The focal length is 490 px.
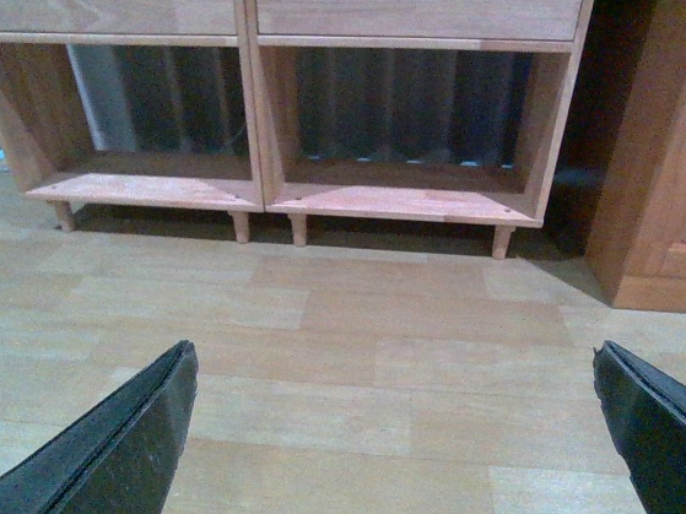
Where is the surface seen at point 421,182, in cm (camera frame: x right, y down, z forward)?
(19.4, -18.5, 120.3)

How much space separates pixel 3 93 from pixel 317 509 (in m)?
1.087

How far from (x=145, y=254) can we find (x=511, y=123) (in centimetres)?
96.3

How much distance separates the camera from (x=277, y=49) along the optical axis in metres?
1.016

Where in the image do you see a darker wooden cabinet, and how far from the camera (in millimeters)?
[684,134], 761 millimeters

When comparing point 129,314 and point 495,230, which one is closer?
point 129,314

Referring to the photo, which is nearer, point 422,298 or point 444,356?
point 444,356

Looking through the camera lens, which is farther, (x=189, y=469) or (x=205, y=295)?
(x=205, y=295)

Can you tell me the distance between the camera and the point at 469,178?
1.212 m

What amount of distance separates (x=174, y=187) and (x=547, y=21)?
0.882m

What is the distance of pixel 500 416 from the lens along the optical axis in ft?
2.415

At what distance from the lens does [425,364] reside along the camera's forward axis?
2.724 feet

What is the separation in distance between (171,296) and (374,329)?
424 mm

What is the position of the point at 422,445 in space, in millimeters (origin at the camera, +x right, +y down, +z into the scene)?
(114, 269, 695)

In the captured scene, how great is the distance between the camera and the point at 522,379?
797mm

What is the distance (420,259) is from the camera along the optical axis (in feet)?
3.604

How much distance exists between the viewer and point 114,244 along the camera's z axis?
117.2 centimetres

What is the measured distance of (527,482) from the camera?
0.644 meters
